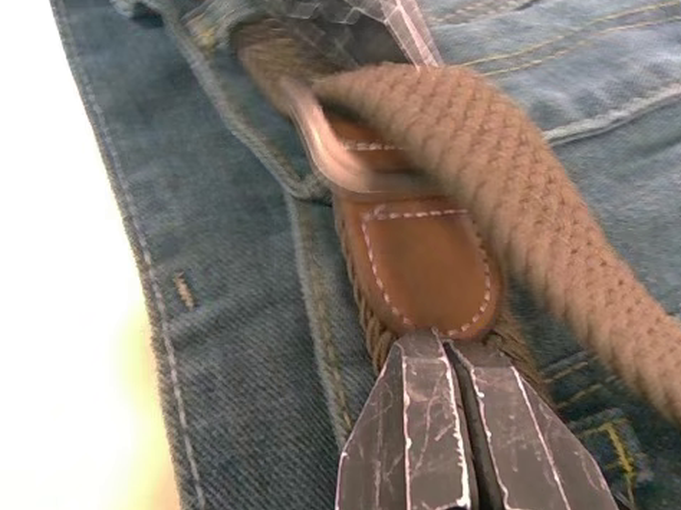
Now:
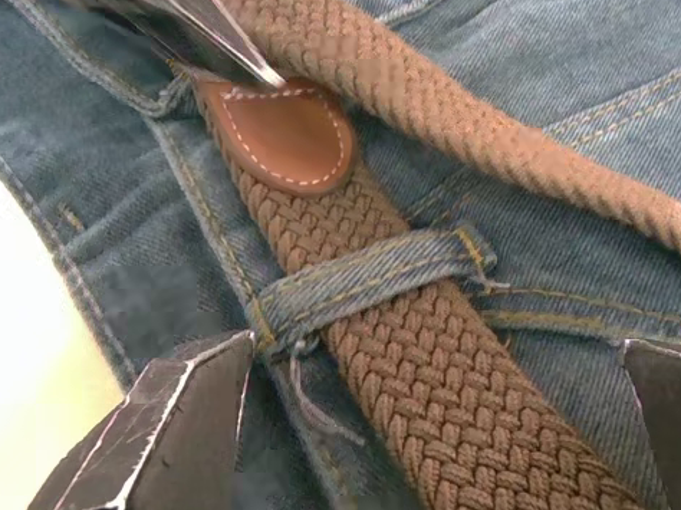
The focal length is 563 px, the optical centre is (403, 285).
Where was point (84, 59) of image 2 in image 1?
[240, 122]
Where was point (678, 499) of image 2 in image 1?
out of view
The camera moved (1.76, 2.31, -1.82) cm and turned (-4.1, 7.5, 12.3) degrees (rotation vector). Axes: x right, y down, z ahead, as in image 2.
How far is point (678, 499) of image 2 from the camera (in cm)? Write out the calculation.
Same point in image 1: out of view, so can't triangulate
Depth ≈ 8.7 cm
